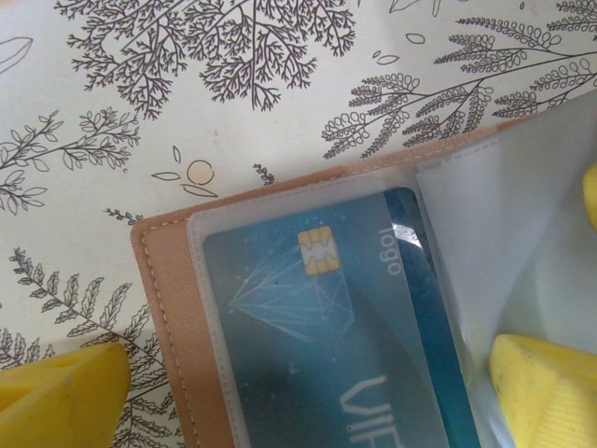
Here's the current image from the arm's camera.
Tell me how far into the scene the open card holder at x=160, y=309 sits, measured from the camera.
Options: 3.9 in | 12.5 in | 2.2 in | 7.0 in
3.9 in
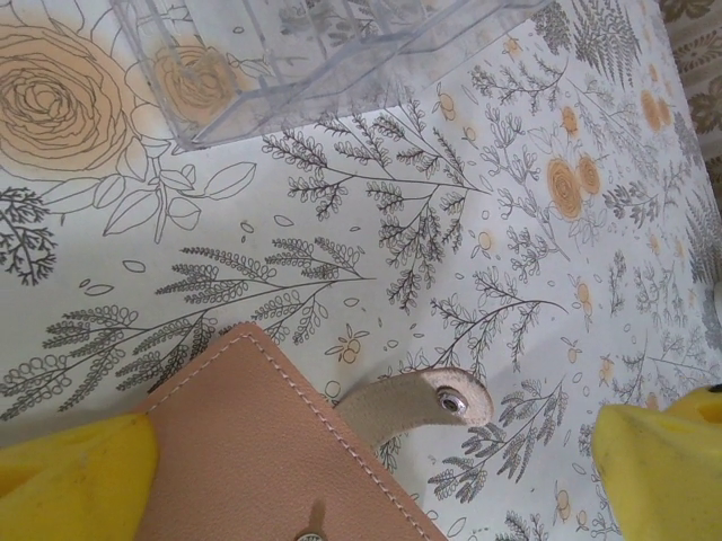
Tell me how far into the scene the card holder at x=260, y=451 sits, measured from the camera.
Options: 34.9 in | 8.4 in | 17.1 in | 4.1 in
4.1 in
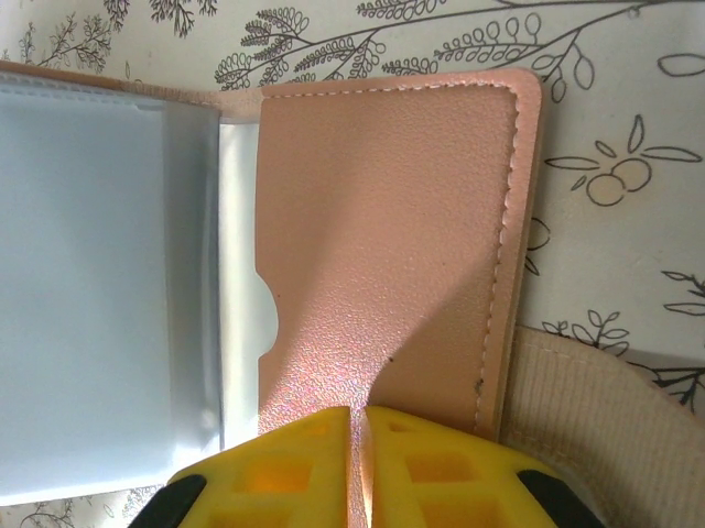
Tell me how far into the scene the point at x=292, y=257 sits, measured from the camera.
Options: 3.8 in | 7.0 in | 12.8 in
3.8 in
